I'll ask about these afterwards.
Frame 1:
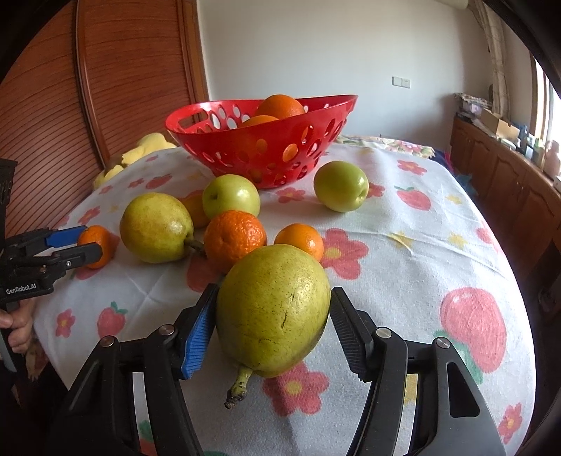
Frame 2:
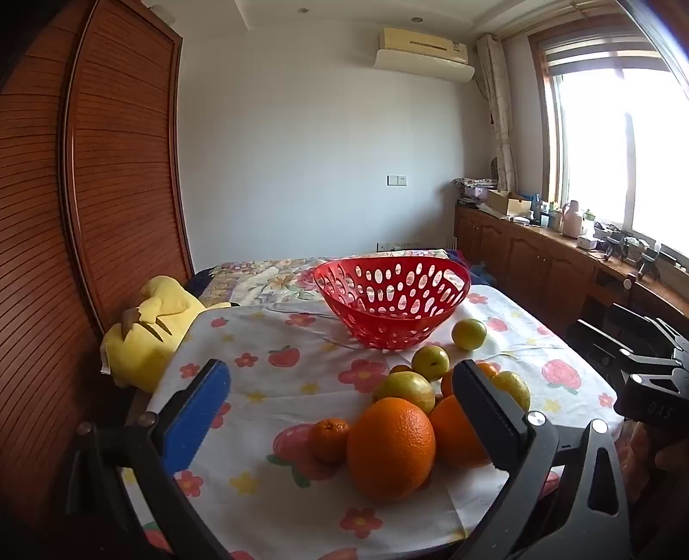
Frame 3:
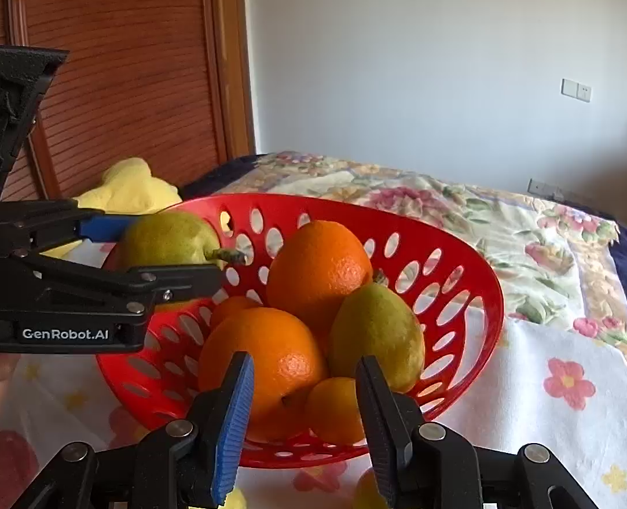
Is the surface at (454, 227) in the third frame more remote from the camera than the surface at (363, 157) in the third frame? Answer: no
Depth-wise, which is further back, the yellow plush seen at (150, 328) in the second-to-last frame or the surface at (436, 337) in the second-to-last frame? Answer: the yellow plush seen at (150, 328) in the second-to-last frame
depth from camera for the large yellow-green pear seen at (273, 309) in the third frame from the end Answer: about 81 millimeters
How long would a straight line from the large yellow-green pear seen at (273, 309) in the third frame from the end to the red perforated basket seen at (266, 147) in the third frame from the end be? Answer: about 145 millimeters
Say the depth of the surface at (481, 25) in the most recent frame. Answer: about 1383 millimeters
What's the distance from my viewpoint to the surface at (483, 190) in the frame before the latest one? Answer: about 1867 millimeters
